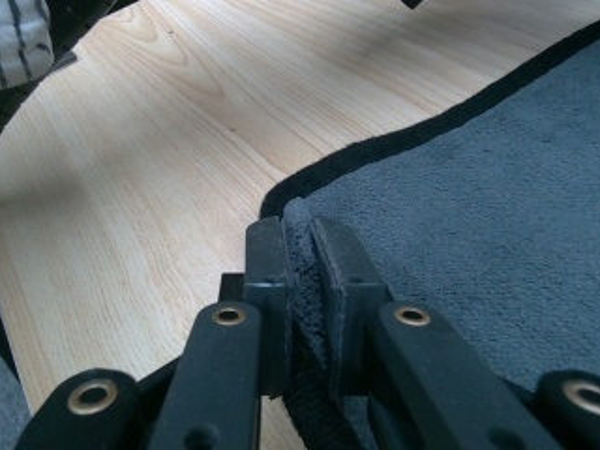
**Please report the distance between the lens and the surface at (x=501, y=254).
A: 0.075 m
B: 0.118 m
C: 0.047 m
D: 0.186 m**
B: 0.118 m

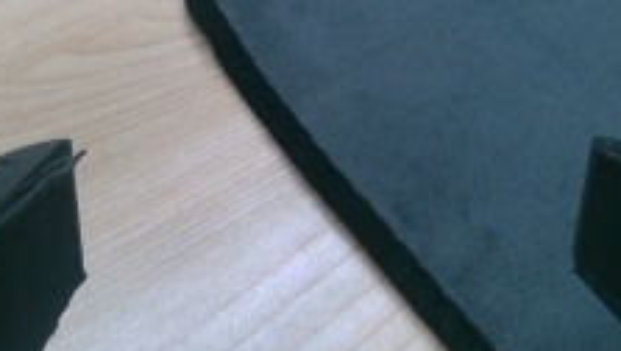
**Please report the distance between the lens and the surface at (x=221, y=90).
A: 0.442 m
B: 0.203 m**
B: 0.203 m

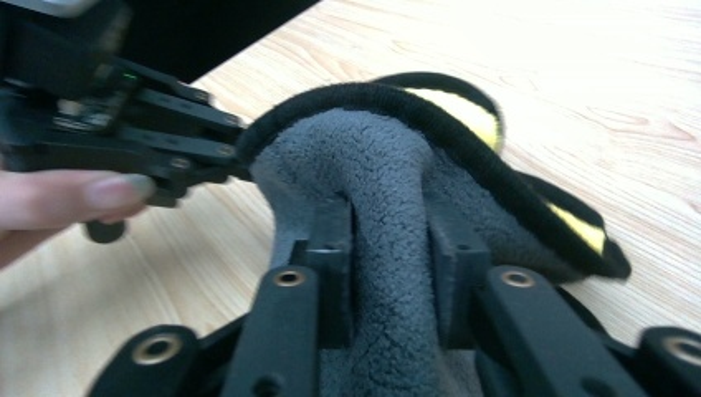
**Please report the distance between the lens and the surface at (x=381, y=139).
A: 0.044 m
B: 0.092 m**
B: 0.092 m

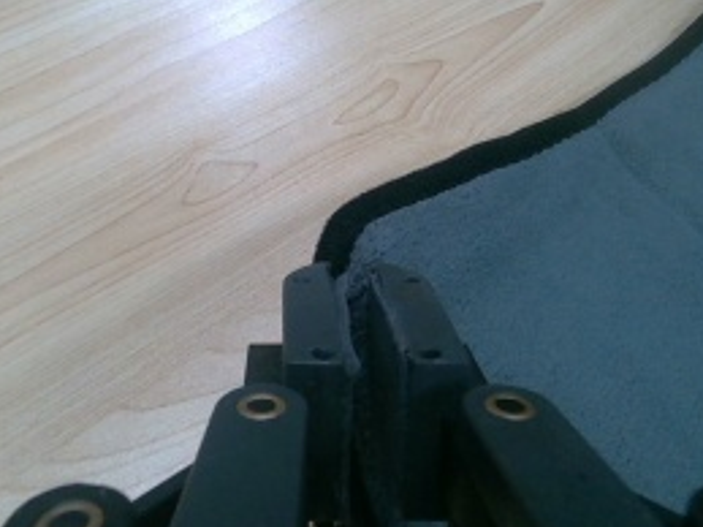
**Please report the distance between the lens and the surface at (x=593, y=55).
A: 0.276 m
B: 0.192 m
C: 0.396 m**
A: 0.276 m

